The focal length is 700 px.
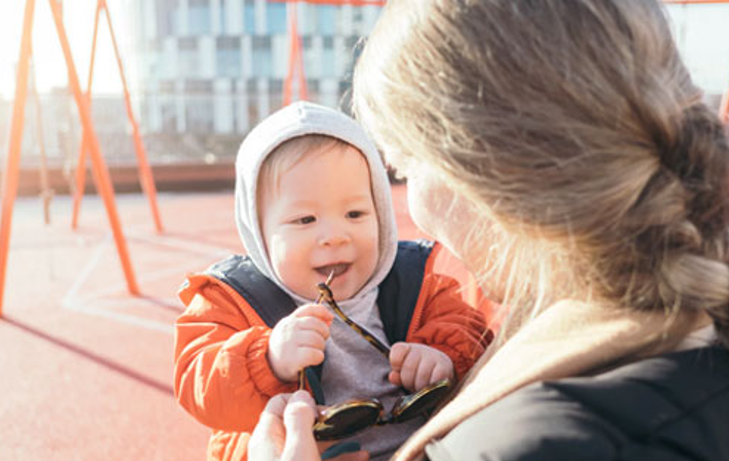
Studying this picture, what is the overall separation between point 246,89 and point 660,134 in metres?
33.4

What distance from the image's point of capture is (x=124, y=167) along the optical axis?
1083cm

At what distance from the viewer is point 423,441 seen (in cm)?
70

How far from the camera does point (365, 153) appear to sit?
4.23ft

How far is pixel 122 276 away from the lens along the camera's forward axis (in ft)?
13.7

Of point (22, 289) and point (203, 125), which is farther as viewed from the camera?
point (203, 125)

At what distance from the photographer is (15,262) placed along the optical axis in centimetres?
454

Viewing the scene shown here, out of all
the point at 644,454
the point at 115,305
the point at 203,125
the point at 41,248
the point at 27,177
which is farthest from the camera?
the point at 203,125

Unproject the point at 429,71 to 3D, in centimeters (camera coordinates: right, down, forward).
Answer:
(7, -16, 71)

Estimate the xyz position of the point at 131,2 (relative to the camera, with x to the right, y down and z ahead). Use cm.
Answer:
(-1144, -1122, 3380)

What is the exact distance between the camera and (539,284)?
802 mm

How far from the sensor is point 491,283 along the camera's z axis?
92 cm

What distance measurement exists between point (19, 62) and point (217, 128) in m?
18.7

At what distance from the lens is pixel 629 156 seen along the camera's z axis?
65cm

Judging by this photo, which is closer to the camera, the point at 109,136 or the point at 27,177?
the point at 27,177

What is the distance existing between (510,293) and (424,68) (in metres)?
0.34

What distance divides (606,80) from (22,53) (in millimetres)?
2992

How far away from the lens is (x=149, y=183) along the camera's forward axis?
5.47 meters

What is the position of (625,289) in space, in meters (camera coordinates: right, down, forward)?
(0.26, 0.06, 0.70)

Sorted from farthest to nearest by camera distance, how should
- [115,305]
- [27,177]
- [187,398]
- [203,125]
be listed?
[203,125] > [27,177] > [115,305] > [187,398]

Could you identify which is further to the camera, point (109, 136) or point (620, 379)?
point (109, 136)

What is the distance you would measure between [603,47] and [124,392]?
2.15 metres

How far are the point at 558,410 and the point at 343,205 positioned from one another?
69 centimetres
